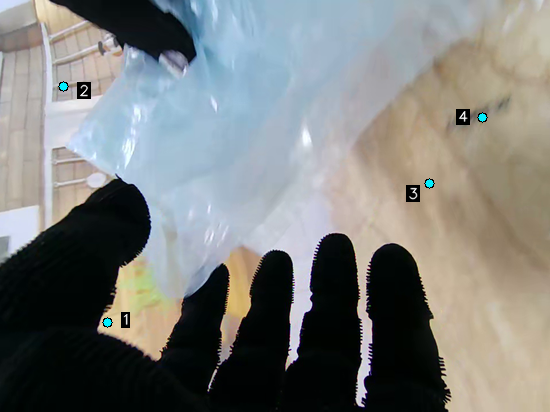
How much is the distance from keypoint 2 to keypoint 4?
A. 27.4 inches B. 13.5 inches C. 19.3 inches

A. 27.4 inches

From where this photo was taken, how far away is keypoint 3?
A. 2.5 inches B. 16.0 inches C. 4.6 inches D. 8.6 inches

D. 8.6 inches

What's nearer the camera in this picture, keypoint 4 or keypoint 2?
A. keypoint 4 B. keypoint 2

A. keypoint 4

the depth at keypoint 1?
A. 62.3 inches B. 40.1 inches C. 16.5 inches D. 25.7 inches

C. 16.5 inches

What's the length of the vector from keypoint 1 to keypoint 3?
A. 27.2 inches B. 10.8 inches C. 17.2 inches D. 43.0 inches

C. 17.2 inches

